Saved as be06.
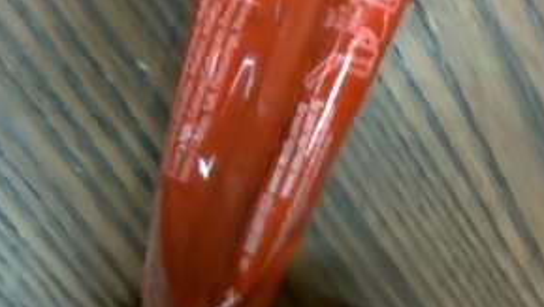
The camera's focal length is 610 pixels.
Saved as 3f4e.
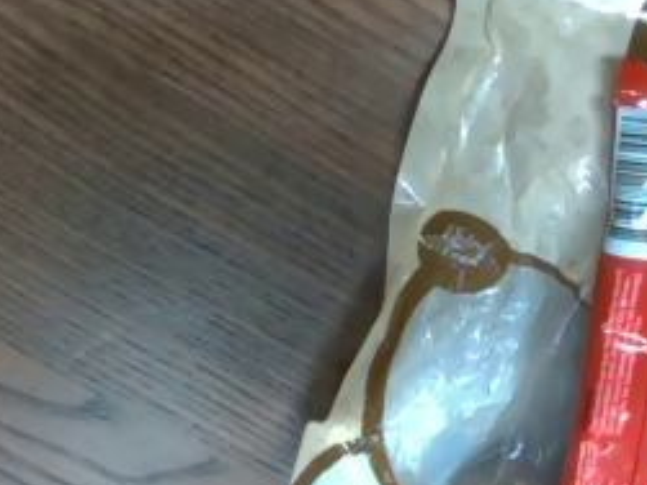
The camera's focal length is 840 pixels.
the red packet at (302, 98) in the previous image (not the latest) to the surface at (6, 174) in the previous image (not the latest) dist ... 1.9 in
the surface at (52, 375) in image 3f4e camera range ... 9.7 in
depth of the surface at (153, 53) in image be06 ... 3.5 in
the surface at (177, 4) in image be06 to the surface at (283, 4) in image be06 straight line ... 0.9 in
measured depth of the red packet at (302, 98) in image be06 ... 2.8 in
